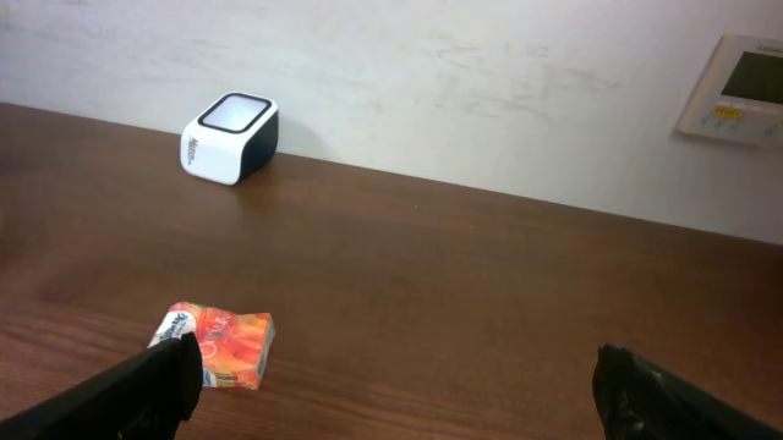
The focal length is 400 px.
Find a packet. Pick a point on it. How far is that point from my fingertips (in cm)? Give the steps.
Where the fingertips would meet: at (387, 364), depth ~ 9.5 cm
Packet: at (235, 335), depth ~ 27.6 cm
Ahead = object depth - fingertip depth = 27.6 - 9.5 = 18.1 cm
Right of the fingertips ~ -10.6 cm
Down from the fingertips ~ 4.7 cm
Straight-line distance = sqrt(ahead**2 + right**2 + down**2) = sqrt(18.1**2 + (-10.6)**2 + 4.7**2) = 21.5 cm
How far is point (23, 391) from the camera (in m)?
0.25
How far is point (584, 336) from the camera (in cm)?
36.3
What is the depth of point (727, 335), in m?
0.39
